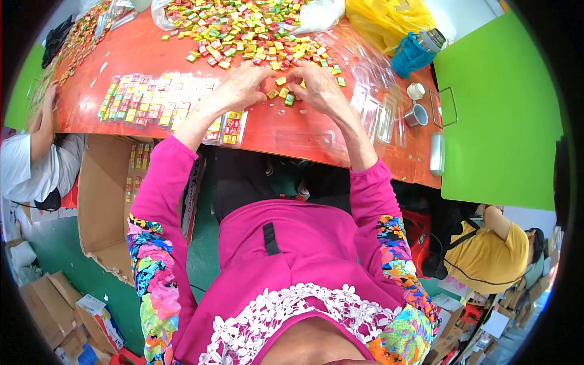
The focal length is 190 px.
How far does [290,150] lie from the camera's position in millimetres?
384

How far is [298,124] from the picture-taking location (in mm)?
388

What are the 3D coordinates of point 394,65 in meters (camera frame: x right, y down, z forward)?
(0.335, -0.363, 0.410)

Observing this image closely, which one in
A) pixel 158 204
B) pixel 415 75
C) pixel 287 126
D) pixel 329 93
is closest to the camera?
pixel 158 204

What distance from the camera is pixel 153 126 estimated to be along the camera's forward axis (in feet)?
1.073

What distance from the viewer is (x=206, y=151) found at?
0.915 meters

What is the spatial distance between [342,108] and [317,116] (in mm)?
122

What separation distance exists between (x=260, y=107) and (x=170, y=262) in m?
0.330

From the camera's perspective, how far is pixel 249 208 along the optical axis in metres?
0.461

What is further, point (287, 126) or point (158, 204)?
point (287, 126)

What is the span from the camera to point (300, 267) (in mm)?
280

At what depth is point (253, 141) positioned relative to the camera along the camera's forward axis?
366 mm

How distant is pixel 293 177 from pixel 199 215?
0.571m

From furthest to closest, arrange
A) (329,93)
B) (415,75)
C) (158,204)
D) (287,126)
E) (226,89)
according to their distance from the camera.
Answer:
(415,75) → (287,126) → (329,93) → (226,89) → (158,204)

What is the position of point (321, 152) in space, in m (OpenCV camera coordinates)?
(0.080, -0.069, 0.395)

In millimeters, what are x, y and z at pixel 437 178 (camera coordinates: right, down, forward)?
(494, -18, 451)

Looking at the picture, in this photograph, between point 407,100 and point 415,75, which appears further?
point 415,75

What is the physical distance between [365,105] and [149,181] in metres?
0.472

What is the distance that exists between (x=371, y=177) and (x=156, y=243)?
0.360m

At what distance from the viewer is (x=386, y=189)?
0.310m

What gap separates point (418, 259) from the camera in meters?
0.694

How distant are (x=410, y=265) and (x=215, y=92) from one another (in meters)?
0.406

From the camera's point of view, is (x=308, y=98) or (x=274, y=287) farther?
(x=308, y=98)
